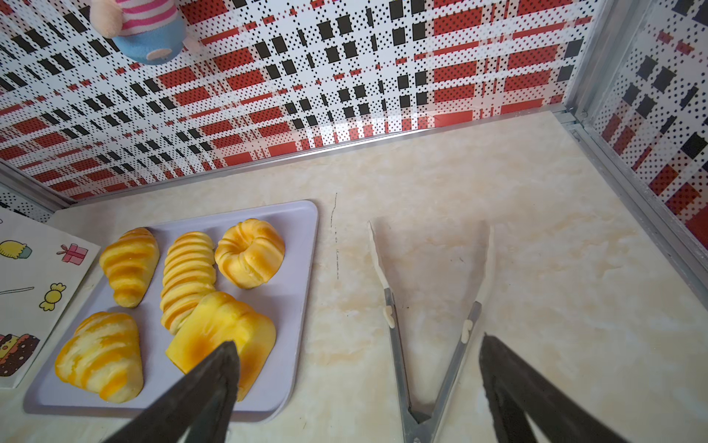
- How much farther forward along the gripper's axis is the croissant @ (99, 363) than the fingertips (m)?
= 0.126
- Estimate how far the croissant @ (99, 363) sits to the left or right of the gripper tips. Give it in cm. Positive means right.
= -30.8
